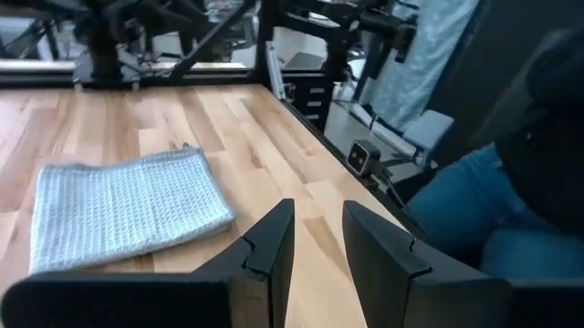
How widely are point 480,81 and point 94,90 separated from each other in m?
2.67

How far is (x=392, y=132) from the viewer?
3.32m

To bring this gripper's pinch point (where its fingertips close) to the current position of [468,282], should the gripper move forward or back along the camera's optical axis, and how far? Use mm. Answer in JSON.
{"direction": "back", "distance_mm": 67}

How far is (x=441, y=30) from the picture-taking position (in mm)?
2747

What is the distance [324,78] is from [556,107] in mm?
614

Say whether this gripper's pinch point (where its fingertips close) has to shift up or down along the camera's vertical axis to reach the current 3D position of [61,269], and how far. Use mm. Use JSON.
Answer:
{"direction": "down", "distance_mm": 81}

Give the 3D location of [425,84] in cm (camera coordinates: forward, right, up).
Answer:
(299.9, 133.9, 84.7)

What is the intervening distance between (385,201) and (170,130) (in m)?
0.42

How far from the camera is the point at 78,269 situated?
29.4cm

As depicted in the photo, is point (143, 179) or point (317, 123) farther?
point (317, 123)

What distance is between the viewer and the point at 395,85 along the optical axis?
3366 millimetres

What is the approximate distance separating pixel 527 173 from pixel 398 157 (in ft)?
8.12

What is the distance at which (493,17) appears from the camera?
222.0 centimetres

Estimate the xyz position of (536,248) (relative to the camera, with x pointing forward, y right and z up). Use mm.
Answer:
(664, 549, -184)

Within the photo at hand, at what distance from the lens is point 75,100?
616mm

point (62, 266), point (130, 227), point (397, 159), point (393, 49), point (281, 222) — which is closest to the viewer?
point (281, 222)

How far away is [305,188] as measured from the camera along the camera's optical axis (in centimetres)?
47.5

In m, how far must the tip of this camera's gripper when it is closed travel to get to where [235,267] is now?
0.05

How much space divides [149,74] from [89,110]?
0.20m

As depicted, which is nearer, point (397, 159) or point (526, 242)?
point (526, 242)

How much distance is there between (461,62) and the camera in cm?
253.4

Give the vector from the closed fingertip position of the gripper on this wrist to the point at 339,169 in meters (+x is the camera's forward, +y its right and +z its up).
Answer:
(0.428, 0.073, 0.014)

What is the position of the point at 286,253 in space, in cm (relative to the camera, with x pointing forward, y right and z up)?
(7.7, -0.2, -2.3)

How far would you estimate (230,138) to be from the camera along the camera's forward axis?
585mm

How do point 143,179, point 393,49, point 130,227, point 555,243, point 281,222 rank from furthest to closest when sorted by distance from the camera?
point 393,49 > point 555,243 > point 143,179 > point 130,227 > point 281,222

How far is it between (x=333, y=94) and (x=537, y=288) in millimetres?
1049
